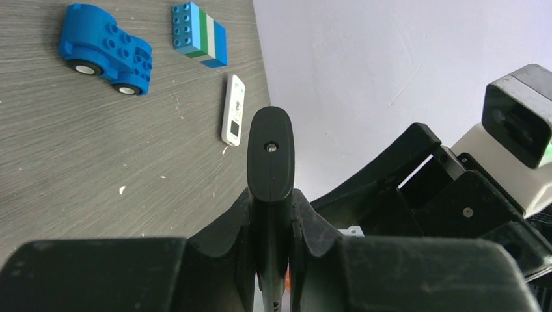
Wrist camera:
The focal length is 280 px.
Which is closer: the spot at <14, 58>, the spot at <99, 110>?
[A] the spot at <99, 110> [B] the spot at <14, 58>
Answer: B
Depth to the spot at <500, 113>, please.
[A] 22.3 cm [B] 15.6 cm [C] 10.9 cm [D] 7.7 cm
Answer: B
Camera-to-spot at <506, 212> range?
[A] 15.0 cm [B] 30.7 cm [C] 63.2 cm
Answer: A
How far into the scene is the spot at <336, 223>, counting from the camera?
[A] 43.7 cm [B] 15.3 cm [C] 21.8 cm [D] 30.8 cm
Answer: C
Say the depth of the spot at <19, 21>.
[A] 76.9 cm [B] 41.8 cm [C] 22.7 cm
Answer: C
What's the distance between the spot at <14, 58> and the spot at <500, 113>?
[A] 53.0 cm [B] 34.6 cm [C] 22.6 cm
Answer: B
